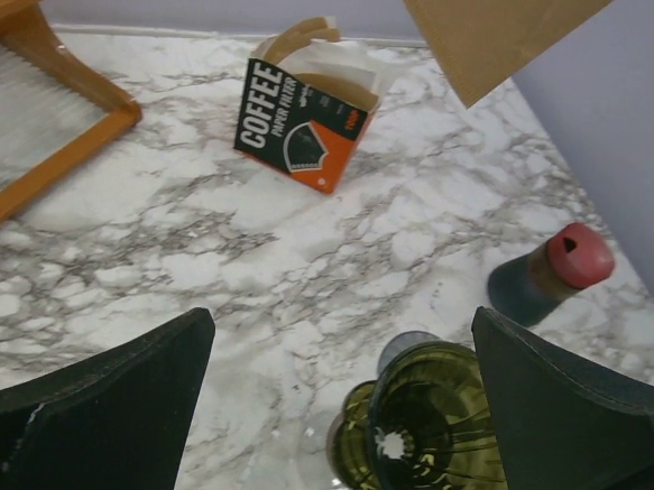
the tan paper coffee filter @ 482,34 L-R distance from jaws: Right 6.0 centimeters.
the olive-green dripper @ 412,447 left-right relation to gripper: Right.
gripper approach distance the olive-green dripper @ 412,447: 1.9 centimeters.
